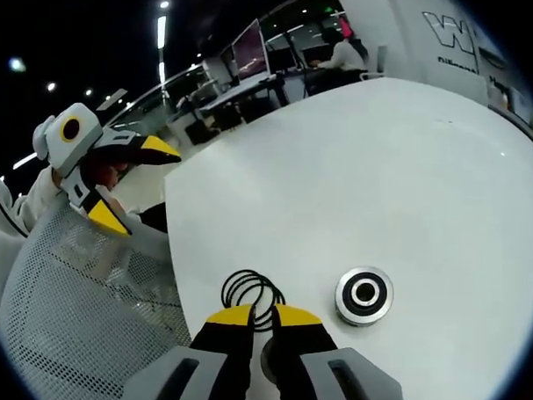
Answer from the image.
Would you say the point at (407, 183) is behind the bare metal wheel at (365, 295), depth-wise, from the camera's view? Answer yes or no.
Yes.
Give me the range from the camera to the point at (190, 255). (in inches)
8.0 inches.
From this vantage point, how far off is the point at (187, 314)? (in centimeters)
14.5 centimeters.
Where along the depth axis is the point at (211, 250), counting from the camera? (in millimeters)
199 millimeters.
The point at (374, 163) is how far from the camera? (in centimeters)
21.7 centimeters.
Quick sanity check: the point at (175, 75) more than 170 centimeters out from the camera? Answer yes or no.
Yes.
